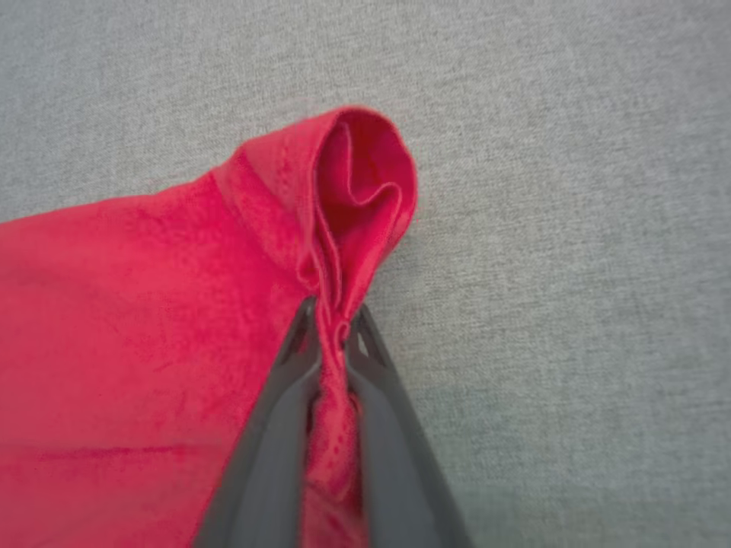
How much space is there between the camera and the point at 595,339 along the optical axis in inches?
4.72

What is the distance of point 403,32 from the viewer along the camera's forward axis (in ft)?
0.48

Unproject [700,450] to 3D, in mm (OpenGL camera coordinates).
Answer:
(95, -50, -114)

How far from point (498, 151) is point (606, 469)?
4.07 inches

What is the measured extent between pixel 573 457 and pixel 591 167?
9.0cm

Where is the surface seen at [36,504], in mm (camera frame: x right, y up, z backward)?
(-131, -93, -129)

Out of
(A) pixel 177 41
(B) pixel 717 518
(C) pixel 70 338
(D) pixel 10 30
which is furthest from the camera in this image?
(D) pixel 10 30

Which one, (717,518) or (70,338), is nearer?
(717,518)

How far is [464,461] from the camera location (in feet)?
0.40

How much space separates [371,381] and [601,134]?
11.5 centimetres

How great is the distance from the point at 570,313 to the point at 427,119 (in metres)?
0.08

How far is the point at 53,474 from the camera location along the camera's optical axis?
0.429 ft

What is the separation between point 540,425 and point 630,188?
79 mm

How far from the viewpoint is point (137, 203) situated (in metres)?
0.14

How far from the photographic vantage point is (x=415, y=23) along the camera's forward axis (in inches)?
5.81

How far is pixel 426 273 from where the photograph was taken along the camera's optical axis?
5.04 inches

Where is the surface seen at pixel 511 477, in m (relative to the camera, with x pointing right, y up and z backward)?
(0.044, -0.062, -0.118)

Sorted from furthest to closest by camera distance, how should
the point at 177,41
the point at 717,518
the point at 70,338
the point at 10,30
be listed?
the point at 10,30 → the point at 177,41 → the point at 70,338 → the point at 717,518

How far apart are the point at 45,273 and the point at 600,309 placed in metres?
0.20

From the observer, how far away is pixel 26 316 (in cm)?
13.9

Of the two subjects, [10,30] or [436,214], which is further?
[10,30]

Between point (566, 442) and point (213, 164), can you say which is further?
point (213, 164)

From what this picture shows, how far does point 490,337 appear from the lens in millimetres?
123
